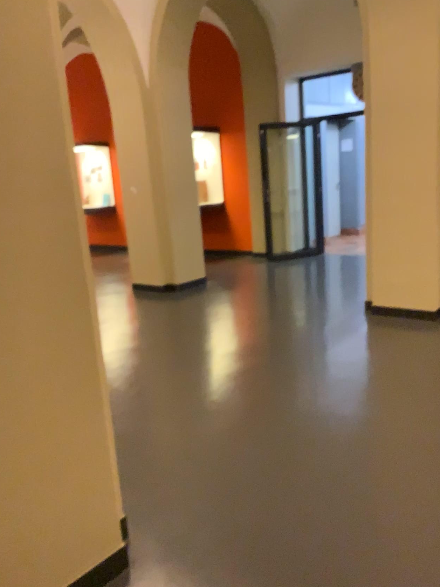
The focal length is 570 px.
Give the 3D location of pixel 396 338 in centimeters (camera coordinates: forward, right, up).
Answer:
(461, 145, -37)

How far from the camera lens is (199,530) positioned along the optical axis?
226 centimetres

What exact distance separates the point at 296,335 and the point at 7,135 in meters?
3.55

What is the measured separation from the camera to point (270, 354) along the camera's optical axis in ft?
14.4

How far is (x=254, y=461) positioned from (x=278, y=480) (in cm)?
21

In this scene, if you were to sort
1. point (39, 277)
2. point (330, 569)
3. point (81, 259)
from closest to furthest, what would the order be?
point (39, 277) < point (81, 259) < point (330, 569)

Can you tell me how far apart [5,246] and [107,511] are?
3.30 feet

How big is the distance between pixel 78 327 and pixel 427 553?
1.48 metres

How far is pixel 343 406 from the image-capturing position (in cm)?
335

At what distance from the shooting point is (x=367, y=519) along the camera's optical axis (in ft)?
7.34

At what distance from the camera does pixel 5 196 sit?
1.60m

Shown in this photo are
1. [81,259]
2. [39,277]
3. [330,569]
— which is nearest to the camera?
[39,277]

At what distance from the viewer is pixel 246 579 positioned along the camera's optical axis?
1957 millimetres

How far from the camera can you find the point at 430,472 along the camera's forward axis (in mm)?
2540

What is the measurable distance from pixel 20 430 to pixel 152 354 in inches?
113

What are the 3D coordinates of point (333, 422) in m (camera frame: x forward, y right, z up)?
(3.15, 0.64, -0.72)

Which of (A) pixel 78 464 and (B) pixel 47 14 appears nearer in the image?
(B) pixel 47 14

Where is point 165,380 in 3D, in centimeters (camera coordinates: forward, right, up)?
(398, -38, -61)

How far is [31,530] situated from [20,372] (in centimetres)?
50

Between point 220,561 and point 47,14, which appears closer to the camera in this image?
point 47,14

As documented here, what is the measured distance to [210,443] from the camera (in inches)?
118

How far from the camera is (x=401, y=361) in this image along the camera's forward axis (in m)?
4.04
